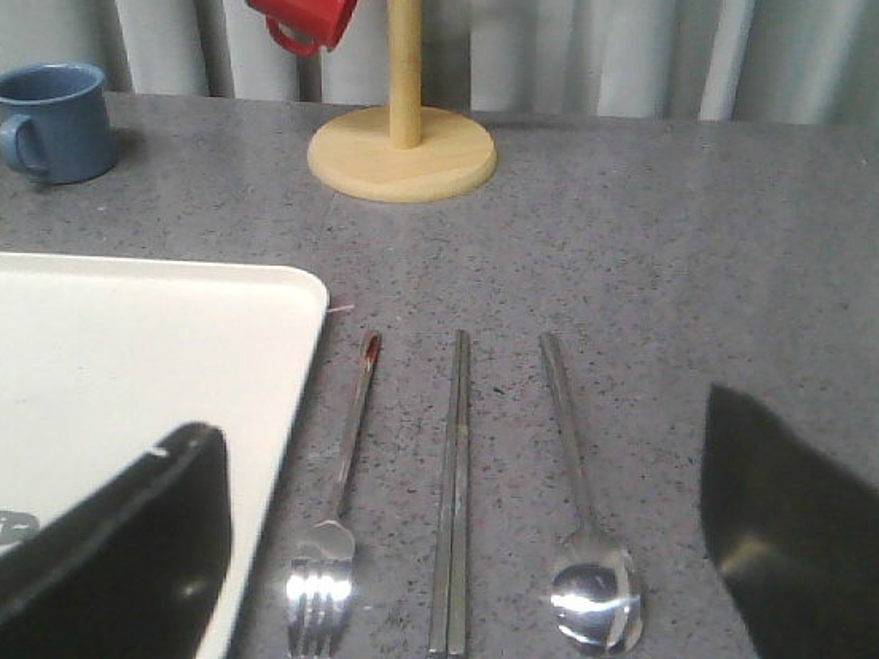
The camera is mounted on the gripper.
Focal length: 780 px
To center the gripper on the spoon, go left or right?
right
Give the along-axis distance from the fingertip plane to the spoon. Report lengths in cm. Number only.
15.3
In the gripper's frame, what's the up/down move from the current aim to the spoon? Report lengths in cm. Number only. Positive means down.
+16.4
